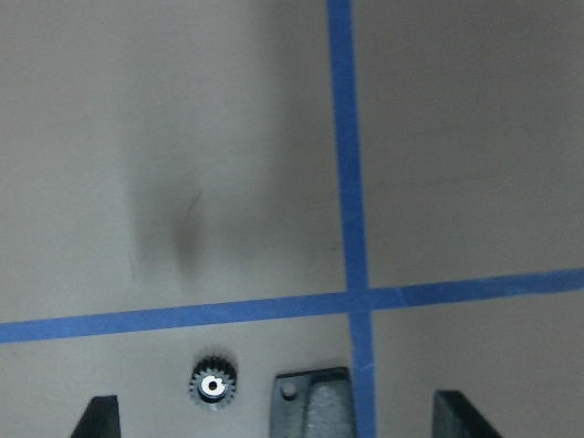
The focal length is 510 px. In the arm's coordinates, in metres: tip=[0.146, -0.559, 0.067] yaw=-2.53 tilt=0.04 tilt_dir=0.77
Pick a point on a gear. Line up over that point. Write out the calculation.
Gear: at (214, 379)
Spot straight below the gripper: (267, 325)
Gap right in the image ≈ -0.025 m
Gap up in the image ≈ -0.025 m
Image right, in the arm's axes = (cos(yaw), sin(yaw)) = (cos(-2.53), sin(-2.53)) = (-0.819, -0.574)
Image up, in the arm's axes = (-sin(yaw), cos(yaw)) = (0.574, -0.819)
Move = gap right * image right + gap up * image up = -0.025 * (-0.819, -0.574) + (-0.025) * (0.574, -0.819) = (0.006, 0.035) m
New position = tip + move = (0.146, -0.559) + (0.006, 0.035) = (0.152, -0.524) m
Length of the move = sqrt(0.006^2 + 0.035^2) = 0.036 m
Lined up before moving (within 0.02 m)? 0.036 >= 0.02, so no
